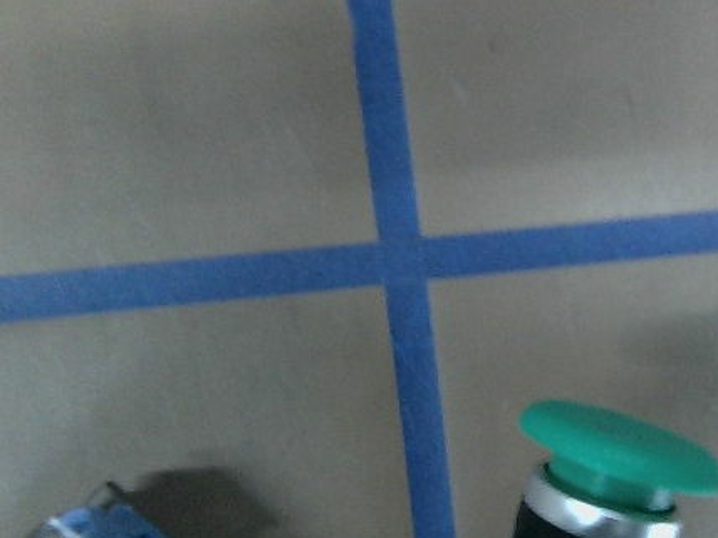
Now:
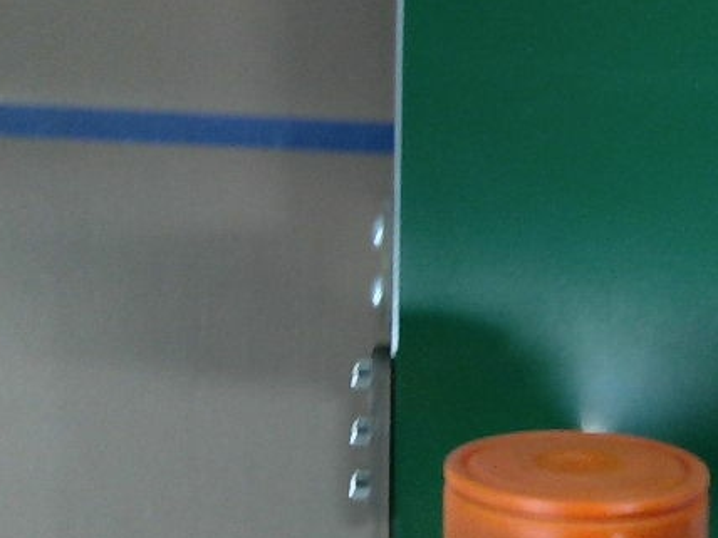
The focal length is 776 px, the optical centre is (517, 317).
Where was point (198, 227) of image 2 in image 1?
out of view
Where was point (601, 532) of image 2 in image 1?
moved
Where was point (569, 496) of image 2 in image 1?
moved
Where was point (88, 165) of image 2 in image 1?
out of view
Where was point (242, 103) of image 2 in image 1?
out of view
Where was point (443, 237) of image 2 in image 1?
out of view
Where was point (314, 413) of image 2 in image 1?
out of view
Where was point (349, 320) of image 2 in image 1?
out of view
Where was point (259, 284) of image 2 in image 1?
out of view
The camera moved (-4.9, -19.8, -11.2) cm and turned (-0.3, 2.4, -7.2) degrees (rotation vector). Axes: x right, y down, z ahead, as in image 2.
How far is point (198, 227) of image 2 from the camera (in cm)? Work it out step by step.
Match in image 1: out of view, so can't triangulate
Estimated depth ≈ 25.0 cm
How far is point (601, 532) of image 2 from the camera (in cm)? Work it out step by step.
Match in image 1: it moved, so can't triangulate
Estimated depth ≈ 12.1 cm
